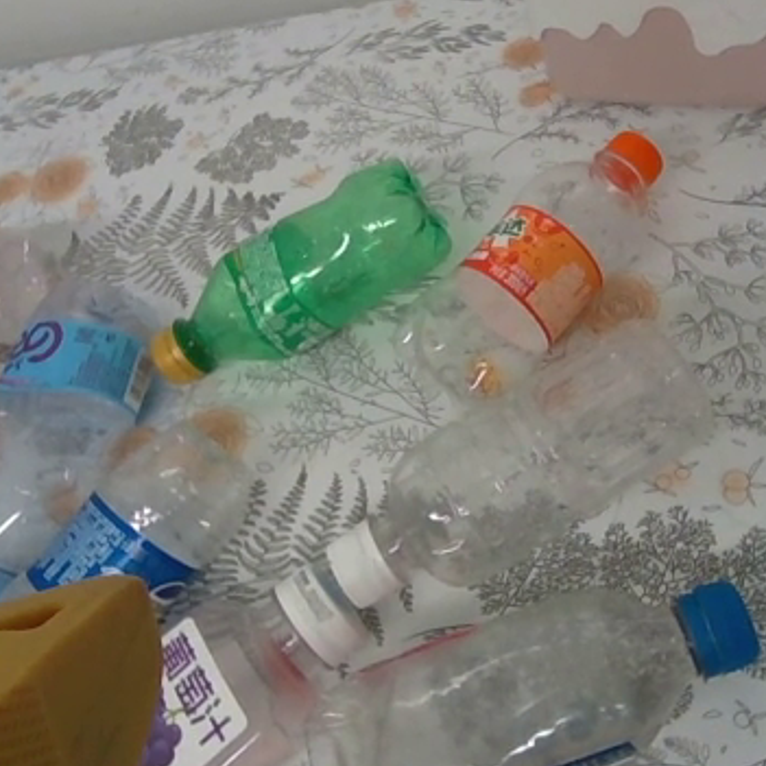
To place the green bottle located at (361, 245) at the blue-capped bottle located at (570, 681), the robot would have to move it horizontally to the right in the image.
For the green bottle located at (361, 245) versus the blue-capped bottle located at (570, 681) in the camera frame, the vertical direction is up.
